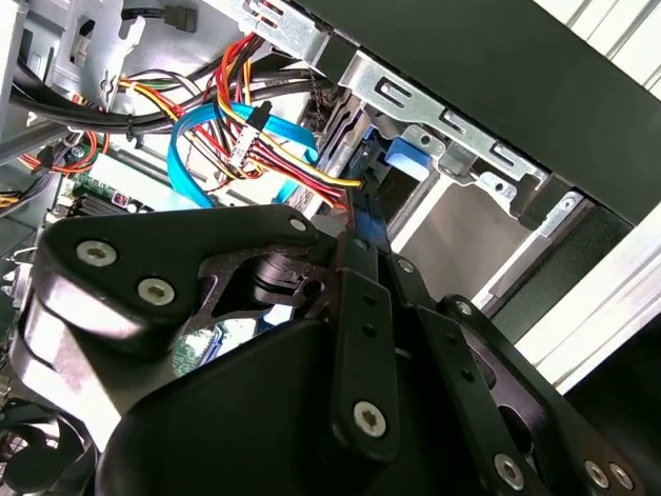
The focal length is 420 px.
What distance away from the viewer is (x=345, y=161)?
168 mm

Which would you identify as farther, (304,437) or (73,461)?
(73,461)

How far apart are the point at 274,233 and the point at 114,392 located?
0.170 ft

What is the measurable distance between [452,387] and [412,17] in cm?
10.3

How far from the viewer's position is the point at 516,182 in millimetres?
161

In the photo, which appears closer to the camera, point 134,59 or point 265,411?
point 265,411

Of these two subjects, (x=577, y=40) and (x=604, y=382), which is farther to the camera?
(x=604, y=382)

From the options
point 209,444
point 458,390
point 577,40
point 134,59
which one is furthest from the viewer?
point 134,59

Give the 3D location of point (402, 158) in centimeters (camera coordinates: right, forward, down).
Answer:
(2.6, 15.2, -3.3)

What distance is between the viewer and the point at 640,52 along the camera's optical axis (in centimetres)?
28.5

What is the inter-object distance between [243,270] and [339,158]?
0.077 metres

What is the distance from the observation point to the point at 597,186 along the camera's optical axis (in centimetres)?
14.7

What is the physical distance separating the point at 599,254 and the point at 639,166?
0.113 ft

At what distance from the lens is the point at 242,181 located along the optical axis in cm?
31.2

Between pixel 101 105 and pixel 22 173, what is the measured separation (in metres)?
0.123

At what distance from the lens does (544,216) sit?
6.16 inches

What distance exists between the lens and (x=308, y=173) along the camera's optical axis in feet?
0.514

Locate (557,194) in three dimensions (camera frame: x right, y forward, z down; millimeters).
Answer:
(83, 153, -20)

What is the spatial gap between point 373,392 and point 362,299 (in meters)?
0.026

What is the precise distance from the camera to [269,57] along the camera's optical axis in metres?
0.220

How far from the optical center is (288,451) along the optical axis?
0.205ft

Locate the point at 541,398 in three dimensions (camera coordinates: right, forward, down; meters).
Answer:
(0.049, 0.097, 0.035)

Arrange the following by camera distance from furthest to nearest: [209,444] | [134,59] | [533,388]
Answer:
[134,59]
[533,388]
[209,444]
